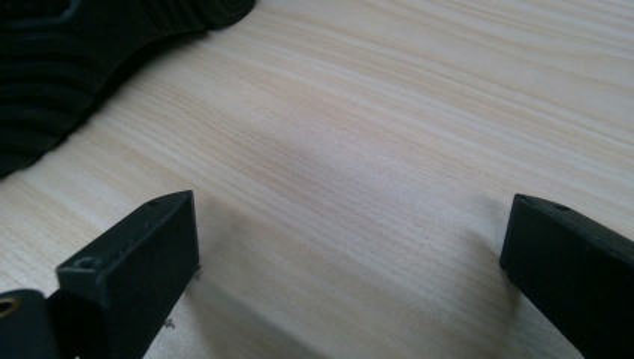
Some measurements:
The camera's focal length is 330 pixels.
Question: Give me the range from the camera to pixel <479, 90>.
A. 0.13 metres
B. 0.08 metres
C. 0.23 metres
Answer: A

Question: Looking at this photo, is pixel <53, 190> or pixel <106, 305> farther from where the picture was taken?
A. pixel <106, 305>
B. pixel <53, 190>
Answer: B

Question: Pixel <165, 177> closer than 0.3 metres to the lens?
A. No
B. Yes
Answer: B

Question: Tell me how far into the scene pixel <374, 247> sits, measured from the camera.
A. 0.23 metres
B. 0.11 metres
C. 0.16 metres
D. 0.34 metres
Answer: B

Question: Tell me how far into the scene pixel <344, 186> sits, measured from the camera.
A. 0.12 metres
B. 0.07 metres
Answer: A

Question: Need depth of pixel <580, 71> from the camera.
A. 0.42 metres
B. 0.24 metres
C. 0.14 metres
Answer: C

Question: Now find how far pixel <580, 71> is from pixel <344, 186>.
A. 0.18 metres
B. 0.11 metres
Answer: B

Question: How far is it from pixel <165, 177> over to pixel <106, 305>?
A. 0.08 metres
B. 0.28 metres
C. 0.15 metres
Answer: A

